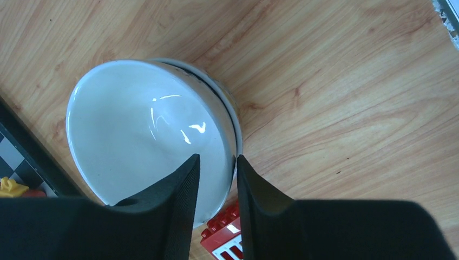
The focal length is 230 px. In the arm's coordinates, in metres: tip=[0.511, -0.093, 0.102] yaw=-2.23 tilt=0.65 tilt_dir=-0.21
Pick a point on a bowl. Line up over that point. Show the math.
Bowl: pixel (149, 117)
Where the gripper would land: (246, 127)
Offset right in the picture ≈ -0.068 m
Offset up in the picture ≈ 0.016 m
Picture right, in the arm's axes = (cos(yaw), sin(yaw)) = (cos(-2.23), sin(-2.23)) = (-0.612, -0.790)
Picture up, in the arm's axes = (-sin(yaw), cos(yaw)) = (0.790, -0.612)
Move = offset right × picture right + offset up × picture up = -0.068 × (-0.612, -0.790) + 0.016 × (0.790, -0.612) = (0.054, 0.044) m
Target = tip + move = (0.511, -0.093) + (0.054, 0.044) = (0.565, -0.049) m
Length of the move = √(0.054² + 0.044²) = 0.070 m
Already lined up (within 0.02 m)? 0.070 ≥ 0.02, so no
